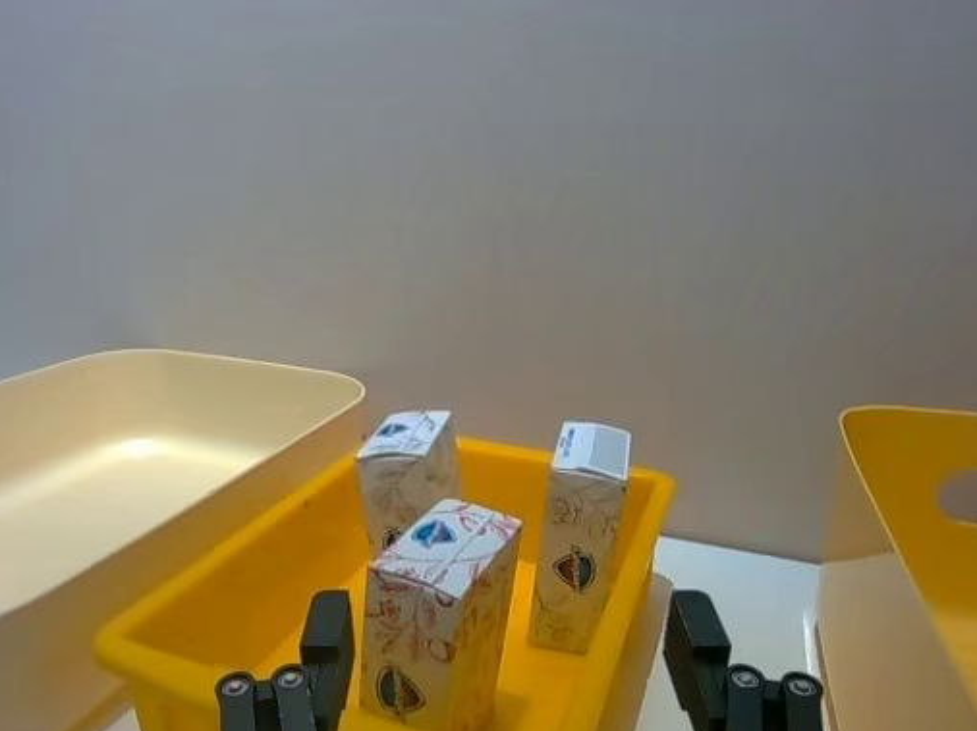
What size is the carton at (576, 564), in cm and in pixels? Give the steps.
Real size ≈ 11.2 cm
Opposite edges: (564, 650), (596, 425)
Size in the image = √((596 - 564)² + (650 - 425)²) = 227 px
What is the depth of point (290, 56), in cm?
47.5
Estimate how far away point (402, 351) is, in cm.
52.5
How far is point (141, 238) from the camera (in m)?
0.572
